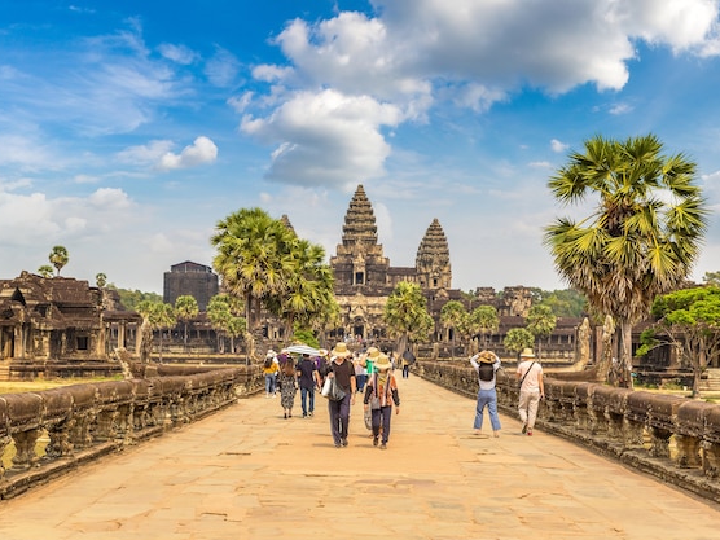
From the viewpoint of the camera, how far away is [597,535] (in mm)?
8490

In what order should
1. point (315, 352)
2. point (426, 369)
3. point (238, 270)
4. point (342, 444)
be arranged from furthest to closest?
point (426, 369) → point (238, 270) → point (315, 352) → point (342, 444)

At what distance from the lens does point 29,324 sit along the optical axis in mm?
67455

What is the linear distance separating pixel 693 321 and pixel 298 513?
47155mm

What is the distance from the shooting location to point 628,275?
21.8 meters

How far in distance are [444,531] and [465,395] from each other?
2839 centimetres

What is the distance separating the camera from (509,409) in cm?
2512

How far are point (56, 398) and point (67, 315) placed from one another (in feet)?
203

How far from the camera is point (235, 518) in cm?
903

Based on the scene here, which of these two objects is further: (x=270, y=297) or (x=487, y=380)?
(x=270, y=297)

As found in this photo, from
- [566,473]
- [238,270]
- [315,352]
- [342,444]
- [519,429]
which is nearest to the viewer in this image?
[566,473]

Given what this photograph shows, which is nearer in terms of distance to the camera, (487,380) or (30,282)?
(487,380)

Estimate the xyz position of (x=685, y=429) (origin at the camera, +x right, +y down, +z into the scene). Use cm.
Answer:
(401, 196, 1136)

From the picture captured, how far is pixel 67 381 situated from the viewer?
6229 centimetres

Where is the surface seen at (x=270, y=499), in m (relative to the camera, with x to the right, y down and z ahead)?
(-0.99, 2.52, 10.19)

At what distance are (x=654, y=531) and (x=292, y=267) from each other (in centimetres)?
3651

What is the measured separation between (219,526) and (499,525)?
2666 mm

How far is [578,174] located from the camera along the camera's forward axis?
2246cm

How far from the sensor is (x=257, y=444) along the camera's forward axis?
53.5 feet

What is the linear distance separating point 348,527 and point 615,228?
15.4 m

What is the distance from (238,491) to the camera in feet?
35.1

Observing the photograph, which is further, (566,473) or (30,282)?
(30,282)

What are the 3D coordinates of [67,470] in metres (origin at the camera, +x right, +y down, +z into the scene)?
(-3.73, 2.57, 11.86)
